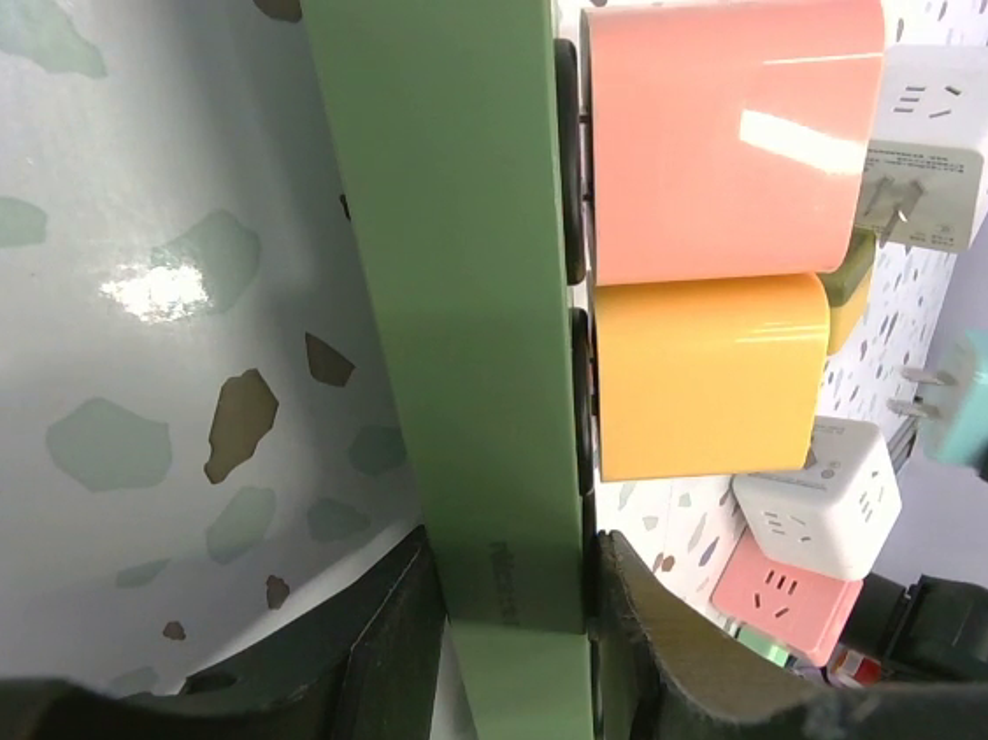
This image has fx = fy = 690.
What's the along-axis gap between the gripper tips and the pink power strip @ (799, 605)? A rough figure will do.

8 centimeters

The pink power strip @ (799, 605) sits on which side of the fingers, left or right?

Right

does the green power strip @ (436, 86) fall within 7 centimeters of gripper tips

No

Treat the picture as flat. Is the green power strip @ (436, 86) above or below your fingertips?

Above

